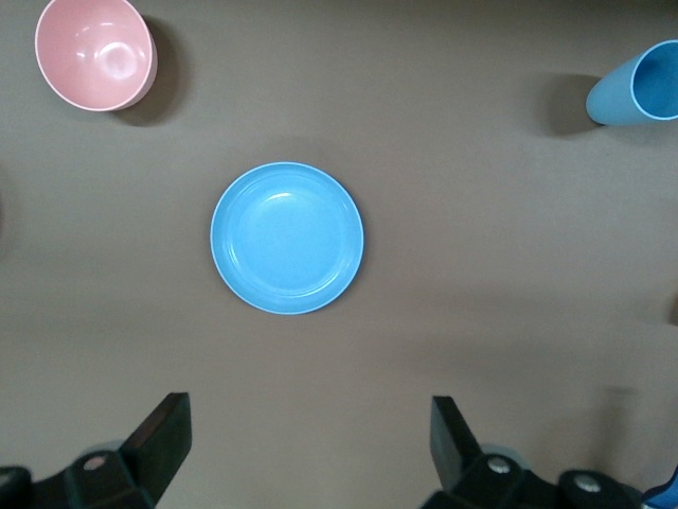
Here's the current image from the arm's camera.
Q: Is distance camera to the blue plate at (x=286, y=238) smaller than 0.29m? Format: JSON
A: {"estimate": false}
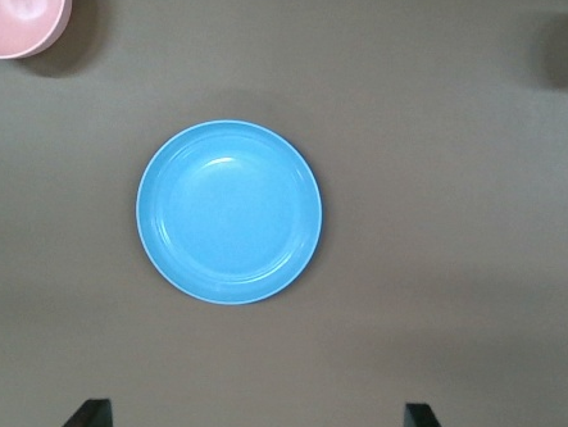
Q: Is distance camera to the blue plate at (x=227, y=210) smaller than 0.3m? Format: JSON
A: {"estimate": false}
